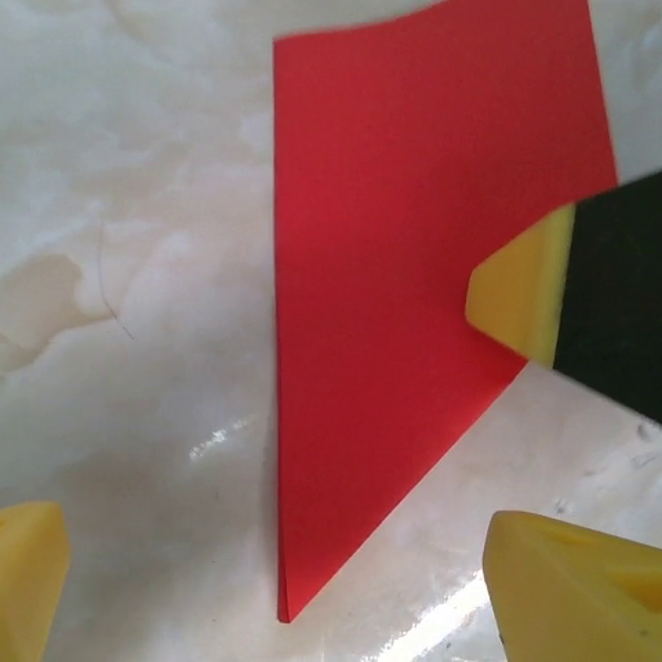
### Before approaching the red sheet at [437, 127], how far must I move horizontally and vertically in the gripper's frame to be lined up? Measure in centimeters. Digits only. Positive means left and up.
[-5.8, 5.4]

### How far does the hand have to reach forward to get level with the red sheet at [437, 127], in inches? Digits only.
5.6

